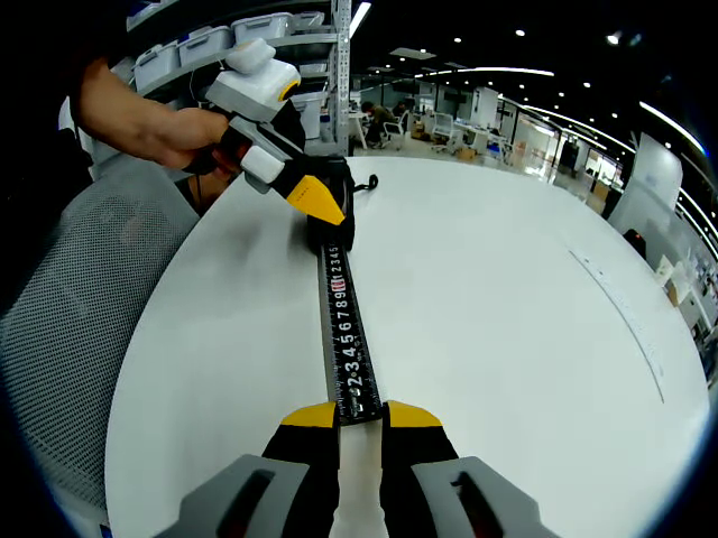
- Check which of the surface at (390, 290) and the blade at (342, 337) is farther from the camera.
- The surface at (390, 290).
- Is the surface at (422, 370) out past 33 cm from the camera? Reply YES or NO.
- NO.
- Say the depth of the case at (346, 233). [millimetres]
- Around 214 mm.
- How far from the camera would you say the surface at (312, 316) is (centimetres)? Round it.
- Around 17 cm.
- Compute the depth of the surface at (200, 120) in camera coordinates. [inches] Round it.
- Around 5 in.
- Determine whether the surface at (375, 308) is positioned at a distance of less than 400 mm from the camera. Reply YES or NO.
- YES.
